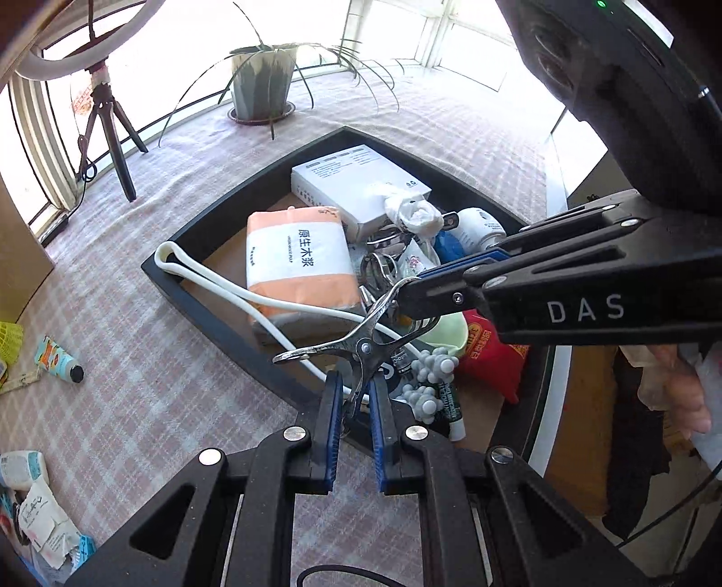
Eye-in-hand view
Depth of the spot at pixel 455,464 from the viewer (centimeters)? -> about 6.0 cm
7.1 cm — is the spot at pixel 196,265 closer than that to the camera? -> no
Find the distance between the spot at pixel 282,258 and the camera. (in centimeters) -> about 19.4 cm
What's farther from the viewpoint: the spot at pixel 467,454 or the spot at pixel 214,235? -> the spot at pixel 214,235
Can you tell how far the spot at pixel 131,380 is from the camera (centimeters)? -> about 16.9 cm
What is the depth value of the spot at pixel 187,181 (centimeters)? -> about 28.7 cm
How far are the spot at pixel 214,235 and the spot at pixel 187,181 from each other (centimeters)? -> about 14.3 cm
